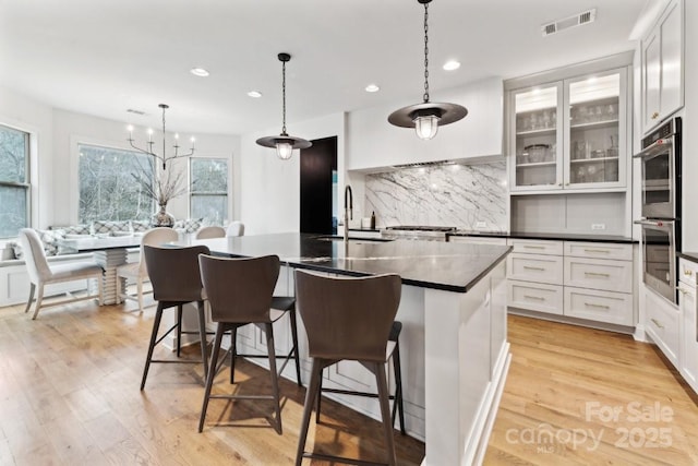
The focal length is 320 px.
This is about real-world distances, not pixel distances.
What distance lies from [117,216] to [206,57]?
3852mm

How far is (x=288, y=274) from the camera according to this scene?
225 centimetres

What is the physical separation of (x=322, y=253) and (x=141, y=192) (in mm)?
5341

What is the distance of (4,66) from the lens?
3.40m

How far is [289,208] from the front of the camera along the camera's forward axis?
5.82 m

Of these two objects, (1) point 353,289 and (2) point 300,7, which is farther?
(2) point 300,7

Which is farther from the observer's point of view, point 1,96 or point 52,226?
point 52,226

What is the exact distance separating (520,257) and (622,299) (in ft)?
2.98

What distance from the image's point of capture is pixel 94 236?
4.64m

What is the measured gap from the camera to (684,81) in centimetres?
215

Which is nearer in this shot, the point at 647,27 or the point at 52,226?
the point at 647,27

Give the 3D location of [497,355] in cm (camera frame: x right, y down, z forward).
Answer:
(99, 82, 215)

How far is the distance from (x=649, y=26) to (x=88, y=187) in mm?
7288

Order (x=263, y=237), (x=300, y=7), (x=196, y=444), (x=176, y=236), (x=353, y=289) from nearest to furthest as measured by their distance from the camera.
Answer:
(x=353, y=289) < (x=196, y=444) < (x=300, y=7) < (x=263, y=237) < (x=176, y=236)

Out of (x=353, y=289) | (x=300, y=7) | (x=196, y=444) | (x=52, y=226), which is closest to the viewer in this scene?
(x=353, y=289)

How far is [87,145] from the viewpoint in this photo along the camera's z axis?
522 centimetres

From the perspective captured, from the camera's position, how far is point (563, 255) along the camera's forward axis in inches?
127

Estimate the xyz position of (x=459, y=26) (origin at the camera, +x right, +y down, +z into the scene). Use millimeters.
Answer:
(912, -1698, 2652)

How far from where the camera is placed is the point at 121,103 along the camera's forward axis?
178 inches

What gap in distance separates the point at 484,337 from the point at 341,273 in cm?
86

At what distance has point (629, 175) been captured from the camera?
3146 millimetres

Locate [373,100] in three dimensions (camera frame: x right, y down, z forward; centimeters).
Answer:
(34, -183, 448)

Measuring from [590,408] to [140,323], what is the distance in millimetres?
3923
